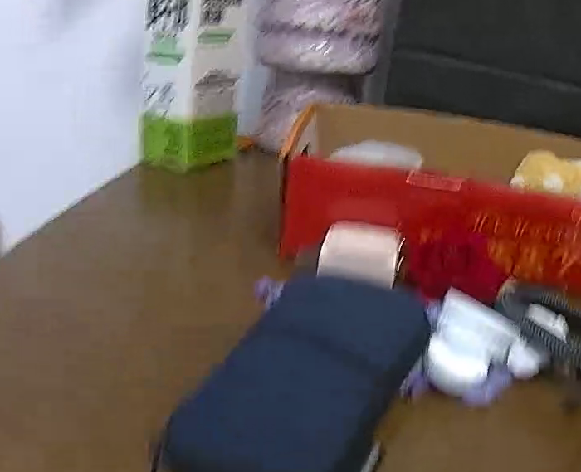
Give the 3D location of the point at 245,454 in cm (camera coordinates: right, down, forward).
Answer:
(-1.7, 7.2, 19.9)

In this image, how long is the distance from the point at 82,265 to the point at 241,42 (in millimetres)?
295

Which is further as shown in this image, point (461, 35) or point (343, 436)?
point (461, 35)

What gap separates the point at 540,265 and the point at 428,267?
0.081 meters

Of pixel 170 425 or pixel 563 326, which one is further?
pixel 563 326

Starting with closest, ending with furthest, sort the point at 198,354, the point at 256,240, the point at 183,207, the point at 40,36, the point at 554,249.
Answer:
the point at 198,354
the point at 554,249
the point at 256,240
the point at 183,207
the point at 40,36

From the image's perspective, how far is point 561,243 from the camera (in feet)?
1.211

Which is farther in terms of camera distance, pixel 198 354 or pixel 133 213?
pixel 133 213

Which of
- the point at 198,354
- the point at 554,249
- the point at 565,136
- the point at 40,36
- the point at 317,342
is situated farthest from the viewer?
the point at 40,36

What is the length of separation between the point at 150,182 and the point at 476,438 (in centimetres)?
39.2

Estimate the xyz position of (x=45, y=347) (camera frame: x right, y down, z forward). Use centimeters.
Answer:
(-12.7, 5.2, 29.7)

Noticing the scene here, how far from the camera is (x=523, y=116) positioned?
1.933ft

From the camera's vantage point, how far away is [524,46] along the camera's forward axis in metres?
0.568

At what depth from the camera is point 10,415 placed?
0.808 feet

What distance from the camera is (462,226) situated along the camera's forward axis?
0.372 m

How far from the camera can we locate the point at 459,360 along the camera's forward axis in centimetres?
27.0

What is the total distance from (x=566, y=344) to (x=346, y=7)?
429 mm

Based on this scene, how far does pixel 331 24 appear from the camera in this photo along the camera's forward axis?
1.946ft

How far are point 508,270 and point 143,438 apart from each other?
0.253 meters

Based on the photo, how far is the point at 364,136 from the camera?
586mm

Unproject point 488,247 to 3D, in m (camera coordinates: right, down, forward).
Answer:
(0.121, 0.005, 0.369)

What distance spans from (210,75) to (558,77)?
0.336m

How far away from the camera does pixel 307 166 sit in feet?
1.215
